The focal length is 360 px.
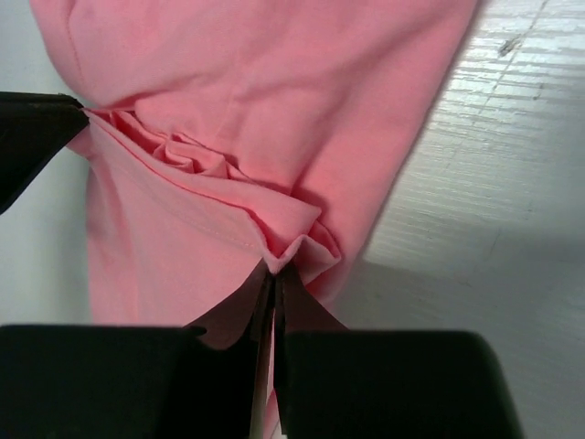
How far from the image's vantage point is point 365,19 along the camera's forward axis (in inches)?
4.45

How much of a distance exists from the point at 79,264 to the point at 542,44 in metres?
0.355

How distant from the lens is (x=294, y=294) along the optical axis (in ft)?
0.328

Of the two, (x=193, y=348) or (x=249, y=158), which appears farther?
(x=249, y=158)

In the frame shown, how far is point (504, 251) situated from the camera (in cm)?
11.2

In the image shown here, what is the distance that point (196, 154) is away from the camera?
169mm

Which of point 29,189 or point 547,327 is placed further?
point 29,189

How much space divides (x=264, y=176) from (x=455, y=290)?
0.284 ft

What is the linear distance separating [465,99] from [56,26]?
201 millimetres

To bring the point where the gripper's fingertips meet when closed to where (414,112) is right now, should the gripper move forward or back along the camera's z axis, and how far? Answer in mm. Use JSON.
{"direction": "back", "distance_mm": 33}

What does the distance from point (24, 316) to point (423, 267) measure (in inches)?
21.86

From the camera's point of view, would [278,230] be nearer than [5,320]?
Yes

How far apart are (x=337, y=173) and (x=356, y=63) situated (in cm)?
3.9

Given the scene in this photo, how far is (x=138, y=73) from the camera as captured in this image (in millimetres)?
172

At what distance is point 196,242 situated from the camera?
0.185 meters

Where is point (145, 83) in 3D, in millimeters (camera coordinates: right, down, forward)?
(-71, -68, 172)

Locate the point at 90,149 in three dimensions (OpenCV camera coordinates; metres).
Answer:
(-0.122, -0.046, 0.214)

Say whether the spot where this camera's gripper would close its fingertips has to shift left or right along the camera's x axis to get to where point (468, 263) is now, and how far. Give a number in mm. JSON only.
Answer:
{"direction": "right", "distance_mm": 65}

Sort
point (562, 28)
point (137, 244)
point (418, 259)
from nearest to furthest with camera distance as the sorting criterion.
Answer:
point (562, 28)
point (418, 259)
point (137, 244)

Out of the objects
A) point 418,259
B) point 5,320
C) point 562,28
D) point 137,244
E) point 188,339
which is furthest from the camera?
point 5,320

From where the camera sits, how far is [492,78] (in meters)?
0.103

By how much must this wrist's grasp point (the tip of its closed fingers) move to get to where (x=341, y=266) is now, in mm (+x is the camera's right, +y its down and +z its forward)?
(26, 1, -2)

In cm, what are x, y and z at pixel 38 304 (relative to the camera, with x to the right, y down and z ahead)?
(-30.6, 9.5, 42.7)

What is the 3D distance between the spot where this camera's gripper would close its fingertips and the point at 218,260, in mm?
43

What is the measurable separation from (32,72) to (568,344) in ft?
1.239

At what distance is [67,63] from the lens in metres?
0.190

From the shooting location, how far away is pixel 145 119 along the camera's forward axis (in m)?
0.183
